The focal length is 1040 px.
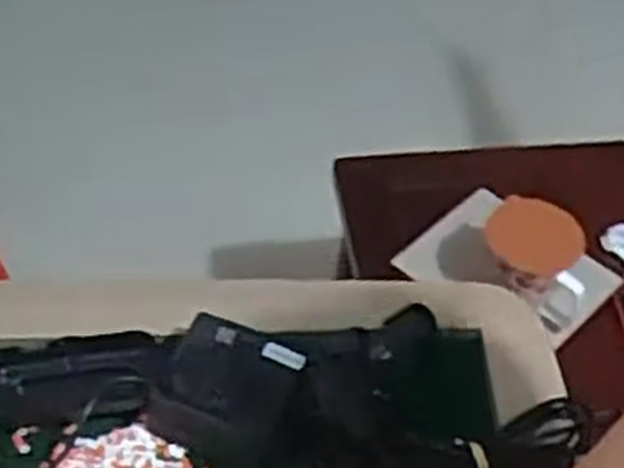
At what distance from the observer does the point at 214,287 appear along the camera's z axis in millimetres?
711

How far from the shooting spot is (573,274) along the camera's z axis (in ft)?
3.402

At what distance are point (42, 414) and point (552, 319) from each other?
24.82 inches

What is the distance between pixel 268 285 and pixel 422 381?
0.398 ft

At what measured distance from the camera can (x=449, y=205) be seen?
4.017 feet

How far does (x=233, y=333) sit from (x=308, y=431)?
79 millimetres

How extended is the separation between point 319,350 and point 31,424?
7.43 inches

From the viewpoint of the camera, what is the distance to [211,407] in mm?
598

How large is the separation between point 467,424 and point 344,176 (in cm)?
60.5

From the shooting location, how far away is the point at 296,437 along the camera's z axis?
0.593 metres

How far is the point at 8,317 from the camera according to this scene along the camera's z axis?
676 millimetres

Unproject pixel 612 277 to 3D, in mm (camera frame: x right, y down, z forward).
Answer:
(325, 48, 1137)

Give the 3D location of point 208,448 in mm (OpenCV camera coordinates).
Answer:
(-62, 129, 619)

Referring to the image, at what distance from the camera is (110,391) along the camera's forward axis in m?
0.624

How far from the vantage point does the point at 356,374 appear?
633 millimetres

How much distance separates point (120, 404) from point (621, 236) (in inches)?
27.79

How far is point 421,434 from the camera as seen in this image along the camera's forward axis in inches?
24.29

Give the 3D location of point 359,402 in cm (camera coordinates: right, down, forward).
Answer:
(2.8, 10.1, 61.9)
